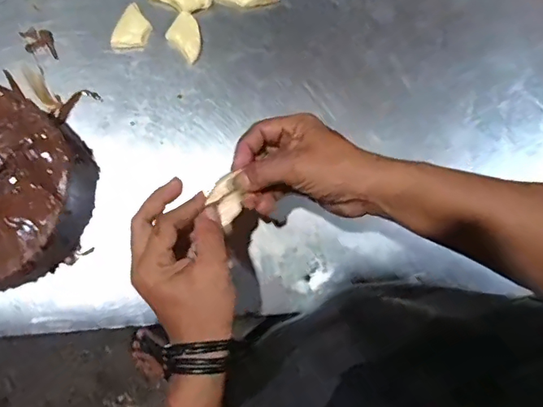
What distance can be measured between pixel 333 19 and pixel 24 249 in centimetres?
40.8

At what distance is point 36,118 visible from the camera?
0.408 meters

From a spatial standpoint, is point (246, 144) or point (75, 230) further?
point (75, 230)

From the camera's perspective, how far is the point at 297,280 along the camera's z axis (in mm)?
500

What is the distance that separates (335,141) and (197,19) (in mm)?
242

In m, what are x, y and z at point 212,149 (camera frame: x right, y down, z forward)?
(-0.064, -0.058, 0.502)

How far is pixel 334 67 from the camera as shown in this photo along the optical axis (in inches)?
21.13

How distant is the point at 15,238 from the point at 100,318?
123mm

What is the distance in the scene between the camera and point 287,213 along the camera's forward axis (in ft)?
1.655

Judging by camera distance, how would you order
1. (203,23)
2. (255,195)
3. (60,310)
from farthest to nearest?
(203,23)
(60,310)
(255,195)

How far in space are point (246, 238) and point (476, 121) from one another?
10.87 inches

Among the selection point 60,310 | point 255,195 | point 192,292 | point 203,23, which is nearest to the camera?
point 192,292

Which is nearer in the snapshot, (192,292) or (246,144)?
(192,292)

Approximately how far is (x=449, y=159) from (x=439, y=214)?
176mm

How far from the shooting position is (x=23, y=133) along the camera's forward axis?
0.402 m

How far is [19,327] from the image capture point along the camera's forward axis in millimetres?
445

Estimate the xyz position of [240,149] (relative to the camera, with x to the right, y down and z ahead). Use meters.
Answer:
(-0.028, -0.046, 0.407)

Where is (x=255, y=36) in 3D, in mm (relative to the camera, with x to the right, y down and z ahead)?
(-19, -190, 527)

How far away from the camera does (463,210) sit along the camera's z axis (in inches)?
14.75

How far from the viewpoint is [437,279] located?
1.664ft

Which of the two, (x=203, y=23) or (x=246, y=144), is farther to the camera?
(x=203, y=23)

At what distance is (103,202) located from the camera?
47.8cm

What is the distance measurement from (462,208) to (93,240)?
334mm
